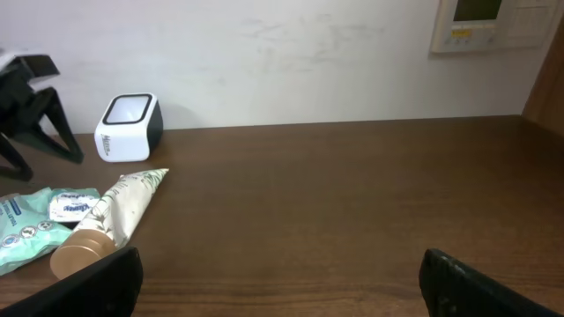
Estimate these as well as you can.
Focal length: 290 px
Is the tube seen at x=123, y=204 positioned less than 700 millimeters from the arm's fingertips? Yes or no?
Yes

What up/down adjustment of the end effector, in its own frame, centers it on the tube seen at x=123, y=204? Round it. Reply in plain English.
The gripper's vertical error to the tube seen at x=123, y=204, expressed in its own frame, is 0.13 meters down.

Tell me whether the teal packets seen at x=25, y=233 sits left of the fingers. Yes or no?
Yes

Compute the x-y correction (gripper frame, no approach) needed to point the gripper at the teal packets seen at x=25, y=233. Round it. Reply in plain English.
To center the teal packets seen at x=25, y=233 on the tool axis, the gripper moves 0.27 meters to the left and 0.13 meters down.

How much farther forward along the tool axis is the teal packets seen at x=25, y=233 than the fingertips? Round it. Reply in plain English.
In the gripper's forward direction, the gap from the tips to the teal packets seen at x=25, y=233 measures 0.16 meters.

